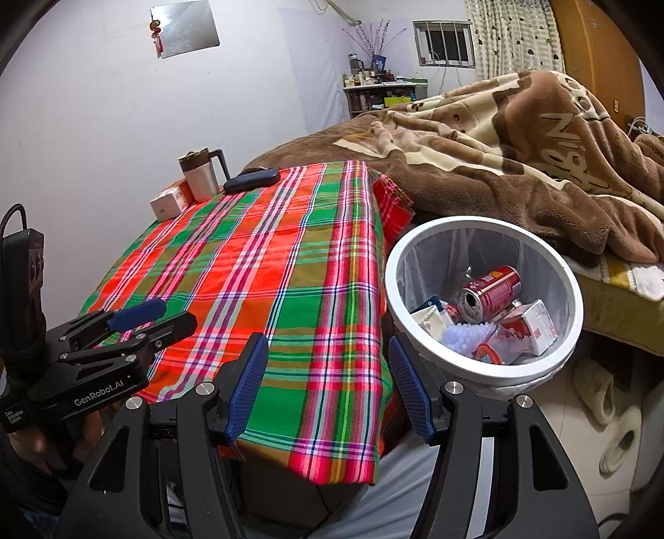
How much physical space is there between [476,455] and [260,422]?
174mm

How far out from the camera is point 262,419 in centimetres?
17.9

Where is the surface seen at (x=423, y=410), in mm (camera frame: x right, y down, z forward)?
(33, 44, 71)

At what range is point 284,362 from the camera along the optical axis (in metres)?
0.220

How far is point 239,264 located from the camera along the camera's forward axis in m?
0.350

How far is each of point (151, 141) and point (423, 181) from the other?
3.940 feet

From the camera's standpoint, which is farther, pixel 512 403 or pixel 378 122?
pixel 378 122

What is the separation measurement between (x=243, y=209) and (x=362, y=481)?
48.3cm

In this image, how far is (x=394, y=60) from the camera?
184.0 centimetres

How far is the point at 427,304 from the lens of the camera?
0.298 meters

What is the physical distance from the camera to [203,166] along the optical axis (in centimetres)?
55.8

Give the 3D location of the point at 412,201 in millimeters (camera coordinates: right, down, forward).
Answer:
(196, -165, 532)

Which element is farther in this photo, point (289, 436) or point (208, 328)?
point (208, 328)

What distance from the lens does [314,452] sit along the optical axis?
0.152 m

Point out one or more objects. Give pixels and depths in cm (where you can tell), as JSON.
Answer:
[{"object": "bin", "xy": [575, 299]}, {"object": "can", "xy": [492, 293], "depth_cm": 25.4}]

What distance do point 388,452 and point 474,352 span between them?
140 mm

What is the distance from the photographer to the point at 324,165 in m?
0.592
